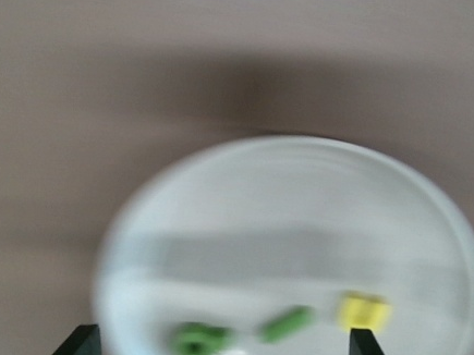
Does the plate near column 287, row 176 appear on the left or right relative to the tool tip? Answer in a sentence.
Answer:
With the gripper as reference, the plate near column 287, row 176 sits to the right.
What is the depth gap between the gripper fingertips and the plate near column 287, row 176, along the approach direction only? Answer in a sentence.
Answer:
Along where the gripper points, the separation between its tips and the plate near column 287, row 176 is 6.0 centimeters.
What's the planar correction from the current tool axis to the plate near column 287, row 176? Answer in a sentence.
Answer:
To line the gripper up with the plate near column 287, row 176 in its own frame, it should move 2.7 centimeters right and 5.7 centimeters up.
